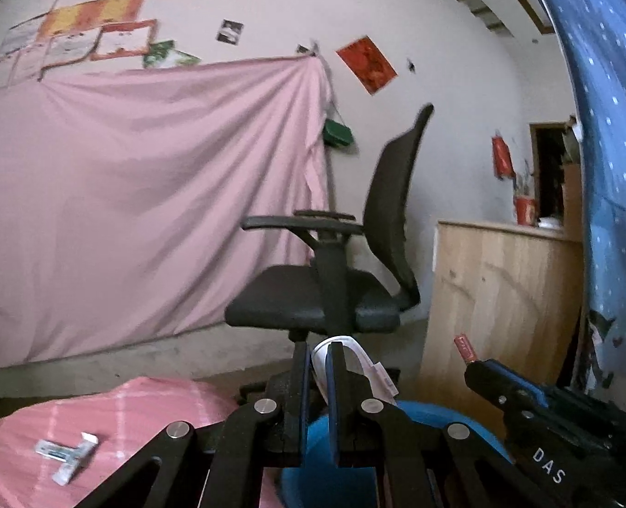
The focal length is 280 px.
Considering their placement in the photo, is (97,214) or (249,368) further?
(249,368)

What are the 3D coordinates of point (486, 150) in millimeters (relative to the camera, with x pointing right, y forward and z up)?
(1471, 1971, 925)

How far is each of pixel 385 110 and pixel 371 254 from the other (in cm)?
81.5

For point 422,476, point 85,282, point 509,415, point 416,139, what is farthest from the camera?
point 85,282

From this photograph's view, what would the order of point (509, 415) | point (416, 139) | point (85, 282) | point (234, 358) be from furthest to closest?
1. point (234, 358)
2. point (85, 282)
3. point (416, 139)
4. point (509, 415)

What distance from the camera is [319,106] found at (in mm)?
1103

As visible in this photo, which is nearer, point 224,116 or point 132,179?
point 132,179

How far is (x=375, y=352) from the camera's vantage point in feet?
4.40

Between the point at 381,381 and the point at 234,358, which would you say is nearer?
the point at 381,381

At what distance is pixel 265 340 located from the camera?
4.008 ft

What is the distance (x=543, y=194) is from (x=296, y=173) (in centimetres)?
315.8

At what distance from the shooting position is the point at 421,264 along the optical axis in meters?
1.65

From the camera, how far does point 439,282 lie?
659mm

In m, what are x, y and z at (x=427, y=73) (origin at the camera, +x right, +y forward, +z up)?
(0.779, 1.553, 1.273)

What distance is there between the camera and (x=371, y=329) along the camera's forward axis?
1.944 feet

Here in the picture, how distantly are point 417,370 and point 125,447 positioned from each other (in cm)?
124.5

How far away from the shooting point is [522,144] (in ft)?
7.98

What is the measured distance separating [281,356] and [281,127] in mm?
1038

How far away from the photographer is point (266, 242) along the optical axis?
111.6 centimetres

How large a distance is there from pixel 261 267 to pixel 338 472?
2.888 feet

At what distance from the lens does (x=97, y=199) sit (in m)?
0.79

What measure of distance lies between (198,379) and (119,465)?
1.04m

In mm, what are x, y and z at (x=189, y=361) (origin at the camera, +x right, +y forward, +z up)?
(-533, 1059, -450)
